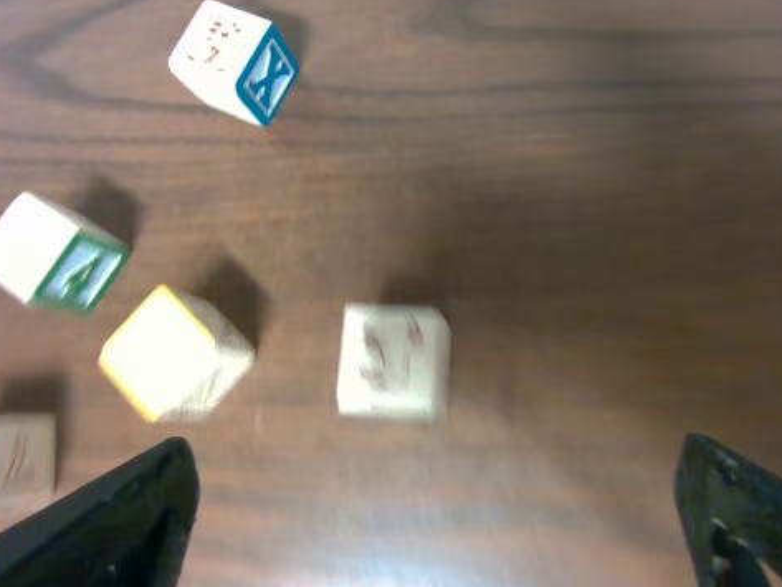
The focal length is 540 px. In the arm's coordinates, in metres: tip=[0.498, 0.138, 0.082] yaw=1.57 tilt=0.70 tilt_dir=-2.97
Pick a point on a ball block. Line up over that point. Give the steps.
Ball block: pixel (392, 379)
Where the gripper would land: (464, 458)
Gap right in the picture ≈ -0.019 m
Gap up in the picture ≈ 0.024 m
Picture right, in the arm's axes = (cos(yaw), sin(yaw)) = (cos(1.57), sin(1.57)) = (0.001, 1.000)
Picture up, in the arm's axes = (-sin(yaw), cos(yaw)) = (-1.000, 0.001)
Move = gap right × picture right + gap up × picture up = -0.019 × (0.001, 1.000) + 0.024 × (-1.000, 0.001) = (-0.024, -0.019) m
Goal = tip + move = (0.498, 0.138) + (-0.024, -0.019) = (0.474, 0.119) m
Length of the move = √((-0.024)² + (-0.019)²) = 0.031 m
Lined up already (within 0.02 m)? 0.031 ≥ 0.02, so no
